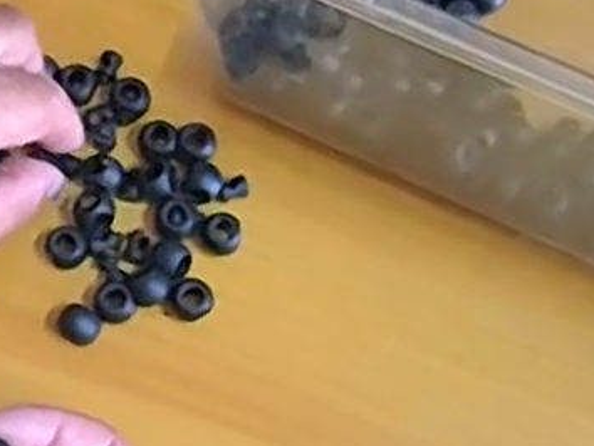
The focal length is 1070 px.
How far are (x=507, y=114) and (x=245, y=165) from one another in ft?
0.319

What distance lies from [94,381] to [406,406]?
4.49 inches

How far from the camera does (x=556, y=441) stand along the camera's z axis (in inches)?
15.62

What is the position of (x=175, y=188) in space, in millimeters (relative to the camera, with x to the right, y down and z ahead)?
(-45, -12, 391)

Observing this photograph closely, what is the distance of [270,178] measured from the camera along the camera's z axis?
0.410 m

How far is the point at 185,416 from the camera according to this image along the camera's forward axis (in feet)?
1.253

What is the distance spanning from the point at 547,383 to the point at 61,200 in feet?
0.631

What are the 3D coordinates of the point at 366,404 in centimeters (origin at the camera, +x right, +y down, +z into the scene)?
(2.5, 6.6, 39.1)

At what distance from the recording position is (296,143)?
0.419 metres

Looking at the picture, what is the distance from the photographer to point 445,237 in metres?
0.416

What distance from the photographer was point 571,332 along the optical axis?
16.22 inches

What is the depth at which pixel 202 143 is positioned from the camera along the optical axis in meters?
0.401

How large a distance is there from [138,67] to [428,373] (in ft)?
0.524

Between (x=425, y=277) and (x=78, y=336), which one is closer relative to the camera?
(x=78, y=336)

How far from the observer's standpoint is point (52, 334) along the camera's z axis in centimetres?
37.9

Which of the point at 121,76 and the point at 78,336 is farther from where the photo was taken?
the point at 121,76

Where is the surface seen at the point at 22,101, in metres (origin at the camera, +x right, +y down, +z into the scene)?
(-0.086, -0.038, 0.331)

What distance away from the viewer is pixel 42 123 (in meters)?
0.348

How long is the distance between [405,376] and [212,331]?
2.86 inches

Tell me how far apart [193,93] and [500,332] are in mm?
148
